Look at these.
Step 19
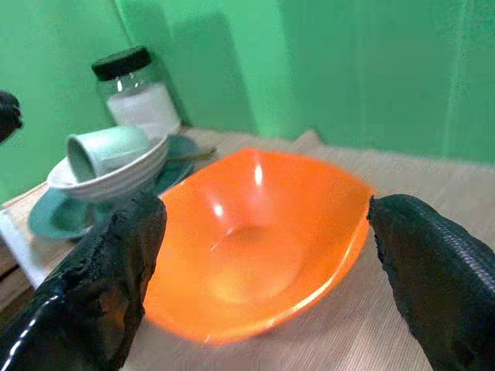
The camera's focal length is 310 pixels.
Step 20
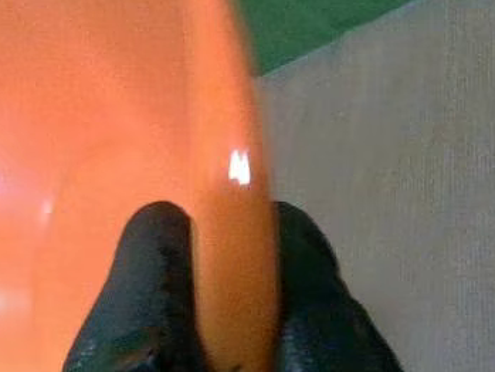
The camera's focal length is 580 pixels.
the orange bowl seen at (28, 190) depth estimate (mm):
187
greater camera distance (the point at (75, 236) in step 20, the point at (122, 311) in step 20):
point at (75, 236) in step 20
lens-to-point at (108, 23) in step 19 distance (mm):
577
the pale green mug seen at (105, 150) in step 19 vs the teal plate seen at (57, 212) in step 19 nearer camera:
pale green mug
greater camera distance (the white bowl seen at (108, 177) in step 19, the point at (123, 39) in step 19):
point at (123, 39) in step 19
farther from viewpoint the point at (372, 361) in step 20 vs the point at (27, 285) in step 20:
point at (27, 285) in step 20
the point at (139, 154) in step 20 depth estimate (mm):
155
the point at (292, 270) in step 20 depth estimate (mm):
68
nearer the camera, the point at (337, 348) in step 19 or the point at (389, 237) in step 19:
point at (389, 237) in step 19
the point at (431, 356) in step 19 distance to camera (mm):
72
